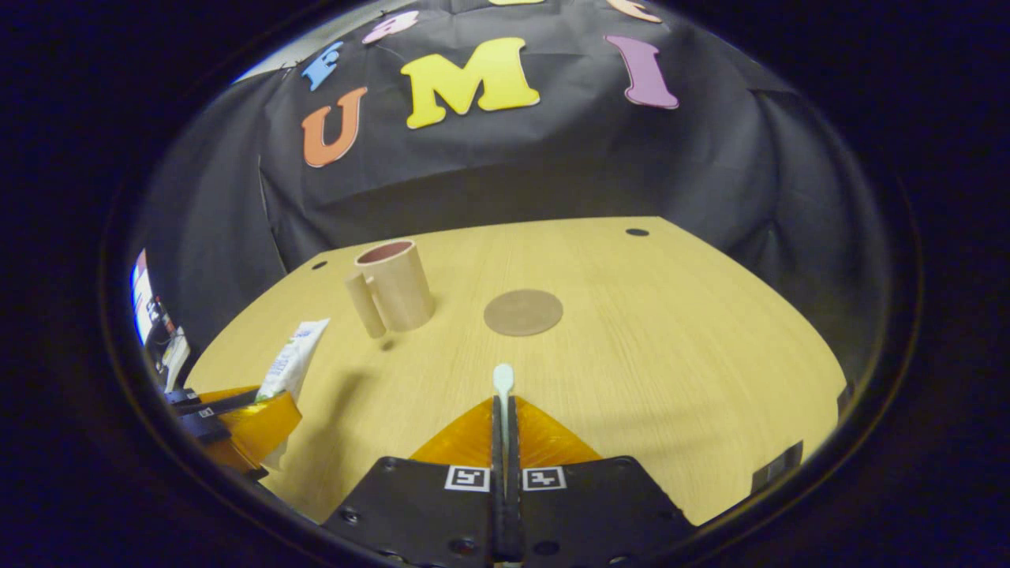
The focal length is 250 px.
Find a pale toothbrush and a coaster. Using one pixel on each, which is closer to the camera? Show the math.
Pale toothbrush: pixel (503, 385), depth ≈ 14.0 cm
Coaster: pixel (524, 312), depth ≈ 29.8 cm
Depths: 14.0 < 29.8
Closer: pale toothbrush
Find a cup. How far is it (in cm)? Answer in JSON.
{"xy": [392, 286], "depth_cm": 26.5}
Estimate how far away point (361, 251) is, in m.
0.64
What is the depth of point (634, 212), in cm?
58.9
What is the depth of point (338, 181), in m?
0.60
